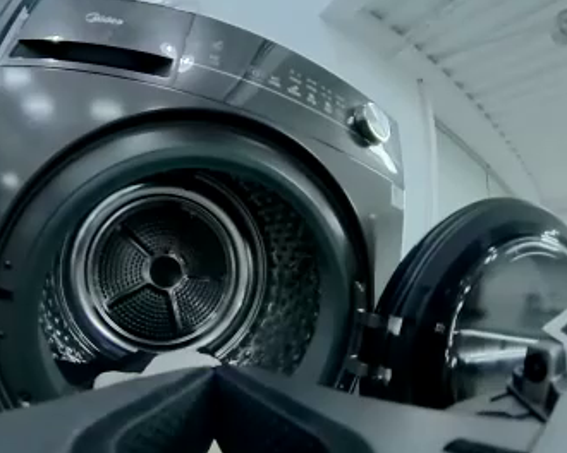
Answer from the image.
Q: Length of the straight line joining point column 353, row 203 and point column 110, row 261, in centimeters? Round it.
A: 62 cm
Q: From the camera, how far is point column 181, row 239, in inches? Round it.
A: 28 in
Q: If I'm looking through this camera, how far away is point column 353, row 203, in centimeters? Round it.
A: 36 cm
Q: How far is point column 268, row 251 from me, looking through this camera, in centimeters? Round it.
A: 77 cm
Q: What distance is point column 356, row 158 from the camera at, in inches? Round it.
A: 15 in
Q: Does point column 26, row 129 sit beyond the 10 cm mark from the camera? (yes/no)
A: yes
